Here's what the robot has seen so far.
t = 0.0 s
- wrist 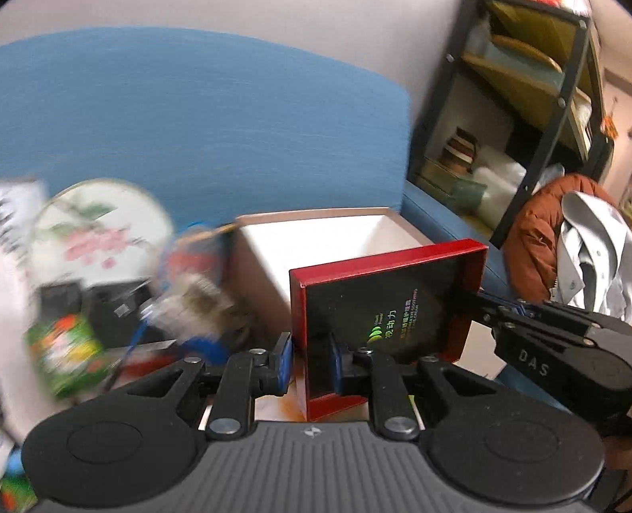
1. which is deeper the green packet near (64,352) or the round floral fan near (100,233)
round floral fan
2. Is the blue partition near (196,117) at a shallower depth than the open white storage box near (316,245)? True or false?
True
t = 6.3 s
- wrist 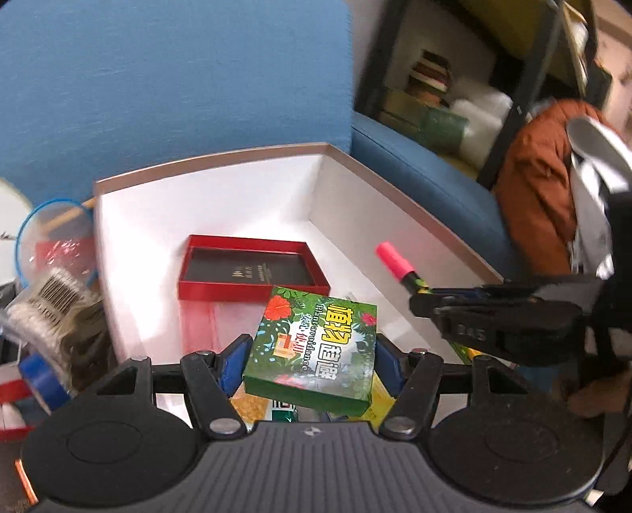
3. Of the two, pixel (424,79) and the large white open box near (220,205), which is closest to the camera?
large white open box near (220,205)
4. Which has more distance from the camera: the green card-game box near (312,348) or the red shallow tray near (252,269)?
red shallow tray
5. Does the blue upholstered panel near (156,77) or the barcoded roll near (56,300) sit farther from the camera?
blue upholstered panel
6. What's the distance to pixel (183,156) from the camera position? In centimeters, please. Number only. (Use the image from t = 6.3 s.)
26.9
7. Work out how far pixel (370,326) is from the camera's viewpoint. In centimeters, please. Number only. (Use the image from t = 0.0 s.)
15.3
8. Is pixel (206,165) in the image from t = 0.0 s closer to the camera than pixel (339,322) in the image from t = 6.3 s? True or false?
False
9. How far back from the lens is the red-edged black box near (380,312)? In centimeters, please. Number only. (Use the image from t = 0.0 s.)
15.3
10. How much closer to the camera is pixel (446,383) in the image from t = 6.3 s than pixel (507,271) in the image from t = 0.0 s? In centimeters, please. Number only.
30.9
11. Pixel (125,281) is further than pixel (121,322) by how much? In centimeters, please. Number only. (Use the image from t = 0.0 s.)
5.9
